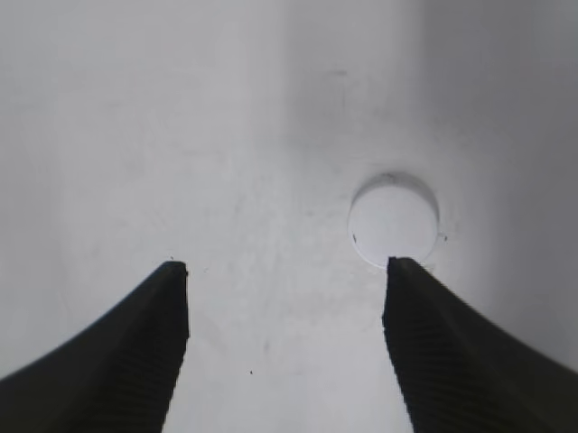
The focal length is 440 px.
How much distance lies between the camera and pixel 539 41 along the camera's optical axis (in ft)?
0.494

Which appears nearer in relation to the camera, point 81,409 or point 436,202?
point 81,409

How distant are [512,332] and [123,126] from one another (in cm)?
18.7

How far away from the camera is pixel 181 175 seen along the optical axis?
200 millimetres

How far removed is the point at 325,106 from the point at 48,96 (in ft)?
0.432

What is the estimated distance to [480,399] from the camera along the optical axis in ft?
0.221

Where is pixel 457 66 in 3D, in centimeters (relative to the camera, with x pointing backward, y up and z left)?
(-15.9, 4.8, -5.9)

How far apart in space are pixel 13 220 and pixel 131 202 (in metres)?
0.074

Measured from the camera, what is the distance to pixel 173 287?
0.347ft

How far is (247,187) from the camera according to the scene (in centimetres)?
19.3

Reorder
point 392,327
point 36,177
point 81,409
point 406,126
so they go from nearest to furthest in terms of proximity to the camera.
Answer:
point 81,409 → point 392,327 → point 406,126 → point 36,177

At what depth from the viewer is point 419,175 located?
17.2cm

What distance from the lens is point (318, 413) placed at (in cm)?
21.2

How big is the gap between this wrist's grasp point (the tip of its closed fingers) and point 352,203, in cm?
7.1

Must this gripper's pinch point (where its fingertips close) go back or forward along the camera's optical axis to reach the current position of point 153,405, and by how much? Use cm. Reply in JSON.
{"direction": "back", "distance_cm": 2.6}

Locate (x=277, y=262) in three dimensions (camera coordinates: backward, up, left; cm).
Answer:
(-19.8, -2.8, 0.6)

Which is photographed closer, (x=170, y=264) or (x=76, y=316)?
(x=170, y=264)

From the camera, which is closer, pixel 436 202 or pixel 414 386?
pixel 414 386

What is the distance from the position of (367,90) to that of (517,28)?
0.053m

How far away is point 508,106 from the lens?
6.22 inches

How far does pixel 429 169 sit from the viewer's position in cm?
17.1

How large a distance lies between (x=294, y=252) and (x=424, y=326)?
0.106 m

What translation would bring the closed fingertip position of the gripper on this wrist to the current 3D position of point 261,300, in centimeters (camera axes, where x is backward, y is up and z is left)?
(-8.4, -2.1, 1.3)

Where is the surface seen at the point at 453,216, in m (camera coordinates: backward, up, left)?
(-0.173, -0.007, -0.063)

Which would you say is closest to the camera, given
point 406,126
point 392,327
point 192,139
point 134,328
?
point 134,328

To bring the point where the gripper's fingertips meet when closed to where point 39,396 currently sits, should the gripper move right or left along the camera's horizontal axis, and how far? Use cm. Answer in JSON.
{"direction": "left", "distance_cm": 3.5}

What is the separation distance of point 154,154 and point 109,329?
129mm
